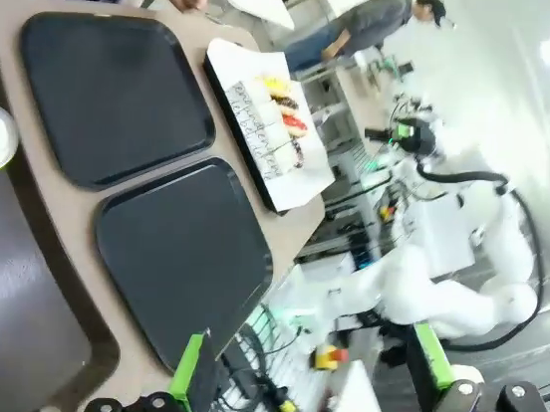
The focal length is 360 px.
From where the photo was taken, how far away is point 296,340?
0.98 m

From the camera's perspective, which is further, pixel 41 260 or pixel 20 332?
pixel 41 260

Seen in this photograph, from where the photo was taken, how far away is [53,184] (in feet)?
1.17

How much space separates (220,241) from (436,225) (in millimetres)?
2245

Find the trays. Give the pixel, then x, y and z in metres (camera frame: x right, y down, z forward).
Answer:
(117, 93), at (-0.230, -0.166, 0.476)

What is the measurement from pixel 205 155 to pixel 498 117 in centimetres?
364.3

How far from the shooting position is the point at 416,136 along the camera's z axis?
75.3 centimetres

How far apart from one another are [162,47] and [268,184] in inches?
13.67

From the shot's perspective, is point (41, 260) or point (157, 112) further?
point (157, 112)

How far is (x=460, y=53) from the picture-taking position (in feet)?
10.34

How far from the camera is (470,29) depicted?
299.6cm

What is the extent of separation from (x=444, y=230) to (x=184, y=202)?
92.02 inches

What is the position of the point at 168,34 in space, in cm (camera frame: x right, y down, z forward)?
(-20.2, -32.8, 61.5)

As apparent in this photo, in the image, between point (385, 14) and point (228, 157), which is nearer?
point (228, 157)

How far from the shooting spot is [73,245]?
360 mm

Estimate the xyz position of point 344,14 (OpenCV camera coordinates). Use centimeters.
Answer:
(50.7, -144.1, 241.3)

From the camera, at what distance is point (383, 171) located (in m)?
2.47

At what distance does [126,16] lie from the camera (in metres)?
0.53
